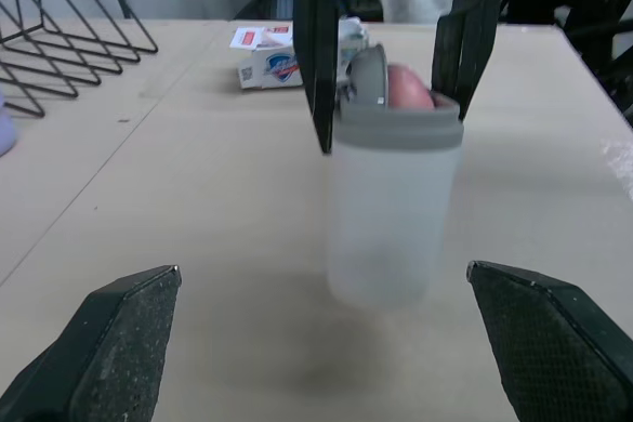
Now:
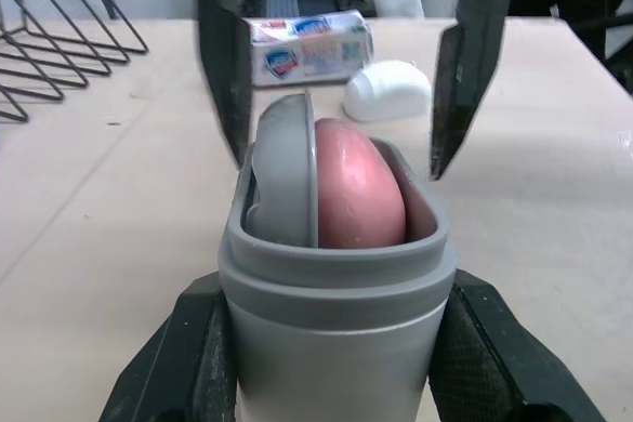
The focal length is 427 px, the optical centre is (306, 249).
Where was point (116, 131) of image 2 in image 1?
[125, 128]
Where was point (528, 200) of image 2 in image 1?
[505, 203]
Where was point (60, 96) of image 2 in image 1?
[74, 93]
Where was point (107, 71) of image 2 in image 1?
[119, 70]
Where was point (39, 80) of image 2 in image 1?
[55, 77]
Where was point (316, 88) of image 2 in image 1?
hidden
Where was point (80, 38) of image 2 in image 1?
[93, 36]
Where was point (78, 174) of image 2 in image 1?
[89, 168]
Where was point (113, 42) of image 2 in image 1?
[124, 41]
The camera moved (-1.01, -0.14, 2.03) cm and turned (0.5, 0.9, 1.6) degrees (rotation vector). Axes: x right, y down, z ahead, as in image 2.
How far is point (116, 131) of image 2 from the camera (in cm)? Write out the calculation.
Match in image 1: (125, 128)
Lens distortion: small
Without the rotation = (125, 128) rotated by (-0.5, -0.9, -1.6) degrees = (114, 136)
Shift in y = 136 - 131 = 5 px, too small to triangulate
Depth ≈ 31.9 cm
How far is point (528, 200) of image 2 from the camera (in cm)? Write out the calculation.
Match in image 1: (505, 203)
Lens distortion: small
Without the rotation = (505, 203) rotated by (-0.5, -0.9, -1.6) degrees = (495, 202)
Shift in x = 495 - 528 = -33 px
Pixels from centre = 495 - 306 = 189 px
Depth = (focal length × move right - pixels from centre × move ahead) / shift = (427 × (-1.01) - 189 × 2.03) / (-33) = (-431.27 - 383.67) / (-33) = -814.94 / (-33) = 24.7 cm
